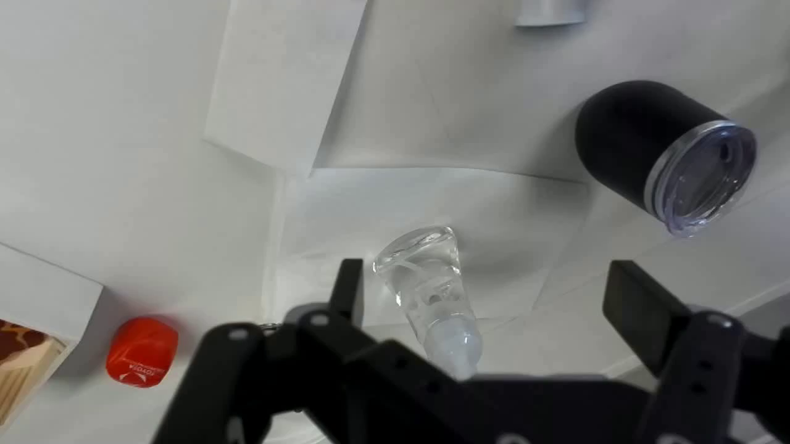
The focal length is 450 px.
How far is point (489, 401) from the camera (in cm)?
8.4
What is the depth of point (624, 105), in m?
0.352
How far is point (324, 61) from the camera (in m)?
0.321
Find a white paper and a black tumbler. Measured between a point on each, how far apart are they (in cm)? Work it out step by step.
White paper: pixel (289, 36), depth ≈ 30.7 cm
Black tumbler: pixel (662, 148), depth ≈ 31.3 cm
Difference in the image plane ≈ 26.7 cm
Depth difference = 31.3 − 30.7 = 0.6 cm
Distance = √(difference in the image plane² + depth difference²) = √(26.7² + 0.6²) = 26.7 cm
